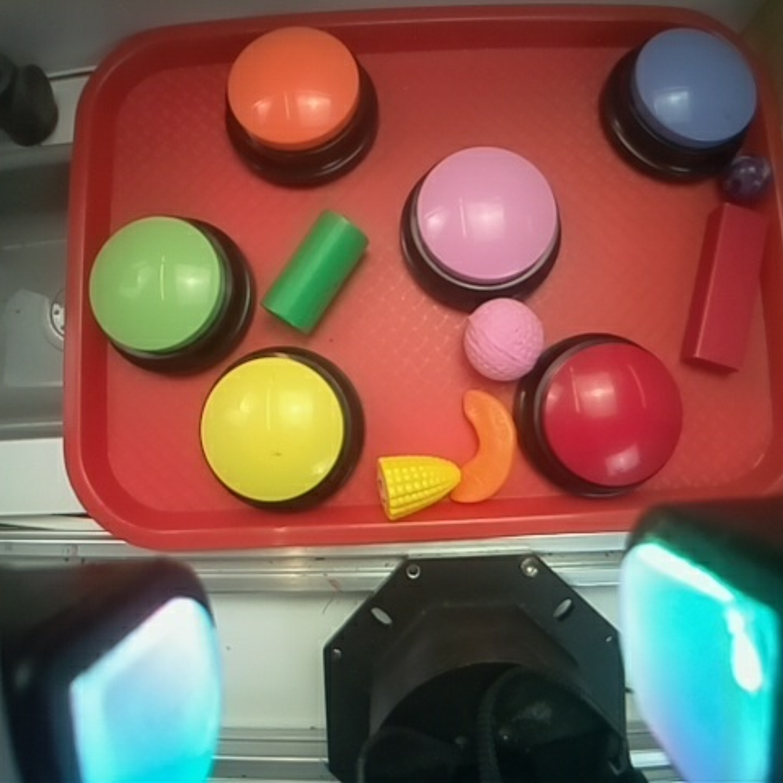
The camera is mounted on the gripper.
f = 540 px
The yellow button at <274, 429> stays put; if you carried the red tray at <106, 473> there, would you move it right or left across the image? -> right
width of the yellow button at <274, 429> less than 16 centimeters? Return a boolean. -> true
